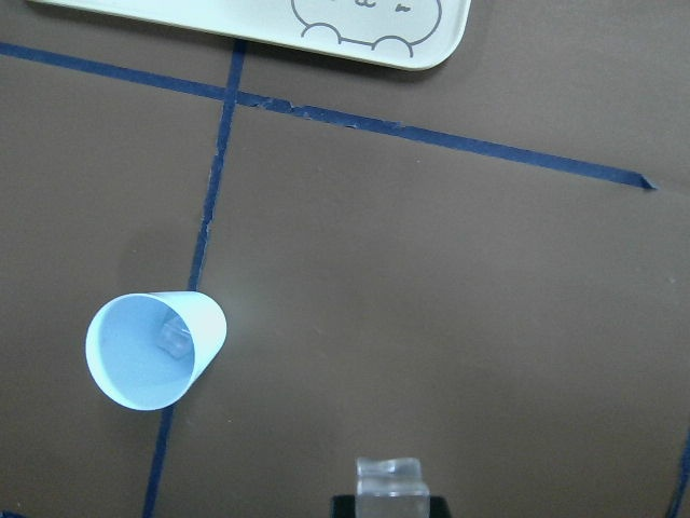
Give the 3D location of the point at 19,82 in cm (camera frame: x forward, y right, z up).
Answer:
(40.8, -26.8, 14.4)

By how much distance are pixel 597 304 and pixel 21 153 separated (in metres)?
0.472

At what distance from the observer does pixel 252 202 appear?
1.283ft

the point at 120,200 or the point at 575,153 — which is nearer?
the point at 575,153

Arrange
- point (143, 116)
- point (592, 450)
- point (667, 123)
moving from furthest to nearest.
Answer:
point (143, 116) → point (592, 450) → point (667, 123)

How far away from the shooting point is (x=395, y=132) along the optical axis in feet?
1.227

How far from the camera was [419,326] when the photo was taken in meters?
0.382

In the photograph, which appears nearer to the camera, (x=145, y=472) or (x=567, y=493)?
(x=567, y=493)

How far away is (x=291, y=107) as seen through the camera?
0.382m

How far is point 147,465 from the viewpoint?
0.417 meters

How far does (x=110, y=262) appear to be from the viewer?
410mm

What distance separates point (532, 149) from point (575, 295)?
11.1 centimetres

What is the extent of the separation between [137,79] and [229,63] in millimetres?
76

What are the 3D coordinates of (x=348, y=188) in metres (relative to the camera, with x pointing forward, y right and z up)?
(0.381, 0.002, 0.053)

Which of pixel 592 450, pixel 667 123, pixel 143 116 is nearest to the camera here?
pixel 667 123

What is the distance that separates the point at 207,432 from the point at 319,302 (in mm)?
143

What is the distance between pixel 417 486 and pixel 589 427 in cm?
28.8

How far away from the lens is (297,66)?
1.244 ft

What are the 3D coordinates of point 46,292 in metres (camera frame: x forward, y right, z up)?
(0.418, -0.252, -0.030)

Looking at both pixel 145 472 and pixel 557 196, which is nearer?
pixel 557 196

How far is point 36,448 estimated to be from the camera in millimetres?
429

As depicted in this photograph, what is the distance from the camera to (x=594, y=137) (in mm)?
357

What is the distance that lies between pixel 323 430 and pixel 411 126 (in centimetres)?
24.5
